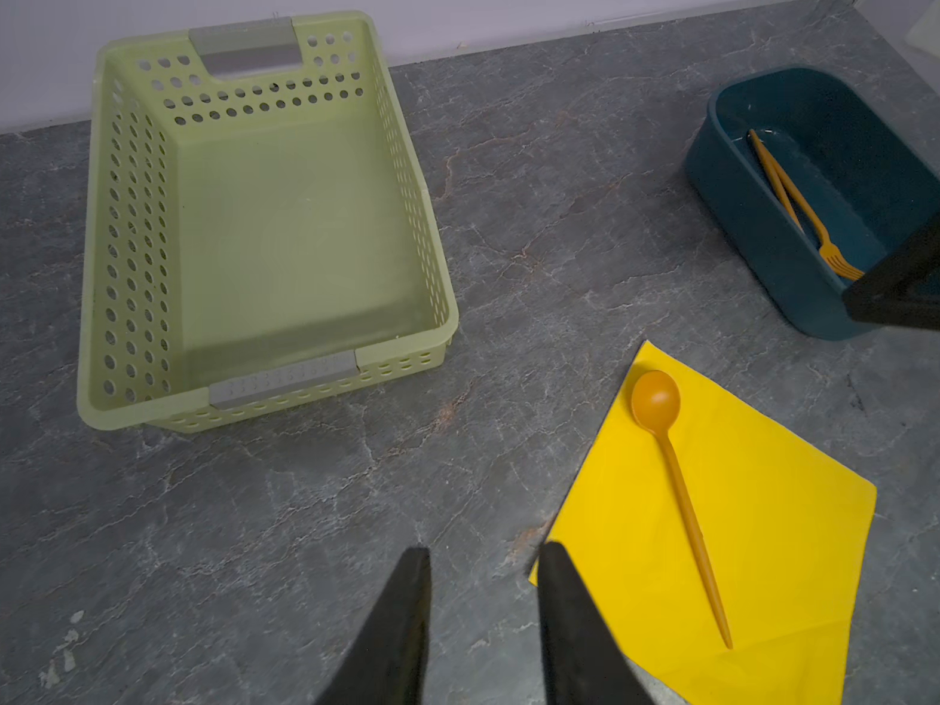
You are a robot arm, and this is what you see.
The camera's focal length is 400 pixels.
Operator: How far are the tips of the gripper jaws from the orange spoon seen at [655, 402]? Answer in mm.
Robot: Approximately 254mm.
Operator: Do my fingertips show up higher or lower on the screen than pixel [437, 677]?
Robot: In the picture, the fingertips appear higher than pixel [437, 677].
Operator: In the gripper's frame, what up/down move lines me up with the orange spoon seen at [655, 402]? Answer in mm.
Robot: Shift 89mm down.
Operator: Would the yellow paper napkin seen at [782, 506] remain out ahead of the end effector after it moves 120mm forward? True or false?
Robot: true
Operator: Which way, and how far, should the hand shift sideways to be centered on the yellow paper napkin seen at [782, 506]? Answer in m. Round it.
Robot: Maybe 0.23m to the right.
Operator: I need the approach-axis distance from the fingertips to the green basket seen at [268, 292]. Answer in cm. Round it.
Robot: Approximately 26cm.
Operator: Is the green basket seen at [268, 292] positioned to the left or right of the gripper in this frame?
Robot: My answer: left.
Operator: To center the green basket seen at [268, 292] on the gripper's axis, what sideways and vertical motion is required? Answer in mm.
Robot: It's 168mm to the left and 28mm down.
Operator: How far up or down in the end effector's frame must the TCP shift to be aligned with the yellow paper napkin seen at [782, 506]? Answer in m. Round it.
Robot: Shift 0.15m down.
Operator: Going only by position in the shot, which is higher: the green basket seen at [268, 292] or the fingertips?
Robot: In the shot, the green basket seen at [268, 292] appears higher than the fingertips.
